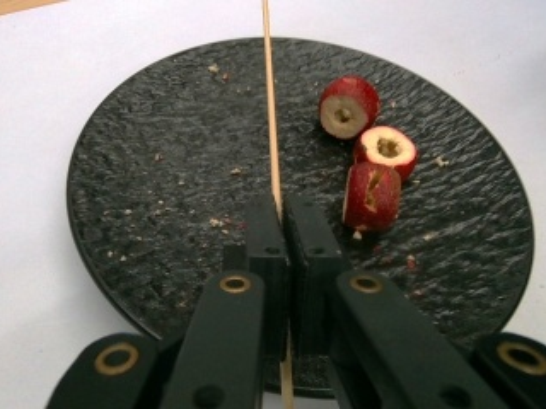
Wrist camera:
Q1. Say the depth of the point at (x=497, y=144). Give it in mm.
A1. 199 millimeters

Q2. Could you estimate how far the point at (x=31, y=152) is from the camera in mm?
A2. 188 millimeters

Q3. Compute the depth of the point at (x=446, y=232) in camera coordinates. Give it in mm.
A3. 172 millimeters

Q4. Estimate the camera's range to the point at (x=365, y=236). Give it in mm.
A4. 170 millimeters

